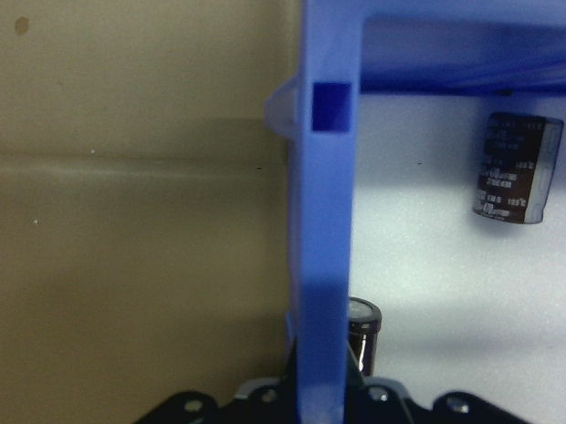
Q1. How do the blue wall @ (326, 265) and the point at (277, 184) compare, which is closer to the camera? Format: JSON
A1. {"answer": "blue wall @ (326, 265)"}

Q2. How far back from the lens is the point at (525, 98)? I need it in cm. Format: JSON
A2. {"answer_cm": 21.1}

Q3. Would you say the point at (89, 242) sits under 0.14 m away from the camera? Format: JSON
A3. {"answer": false}

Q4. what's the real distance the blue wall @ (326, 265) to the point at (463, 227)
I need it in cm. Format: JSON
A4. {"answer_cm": 15.3}

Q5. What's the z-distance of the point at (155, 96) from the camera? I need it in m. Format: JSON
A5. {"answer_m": 0.230}

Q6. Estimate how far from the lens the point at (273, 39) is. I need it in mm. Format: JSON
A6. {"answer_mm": 230}

